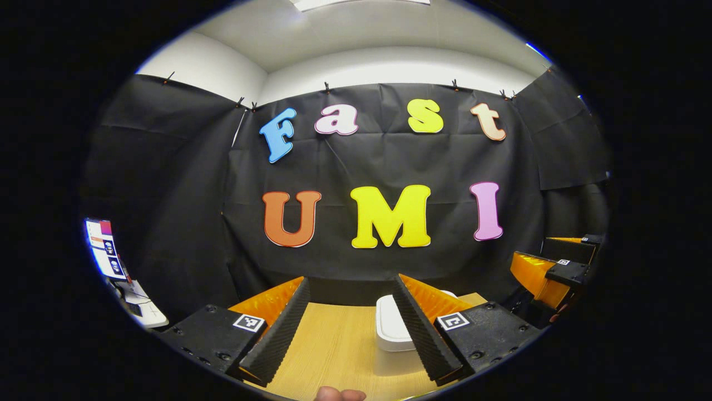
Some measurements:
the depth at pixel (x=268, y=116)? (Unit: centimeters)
85 centimeters, roughly.

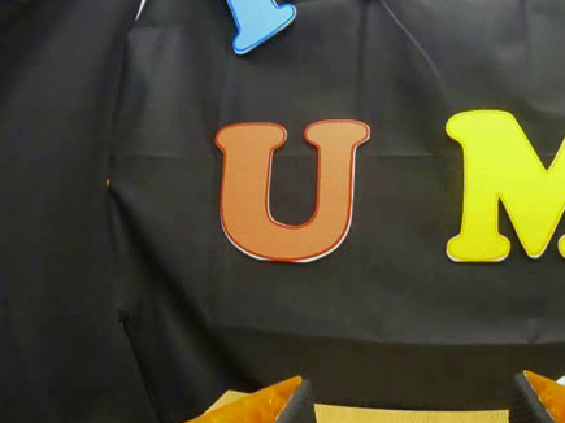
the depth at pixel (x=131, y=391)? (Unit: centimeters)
81 centimeters, roughly.

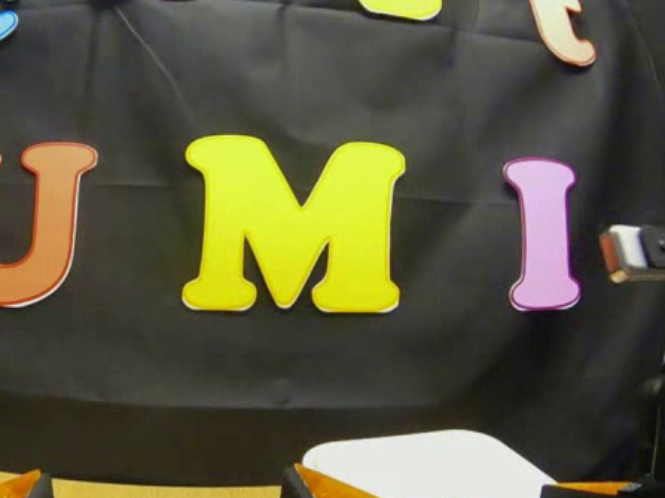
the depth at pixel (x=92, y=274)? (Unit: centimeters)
60 centimeters, roughly.

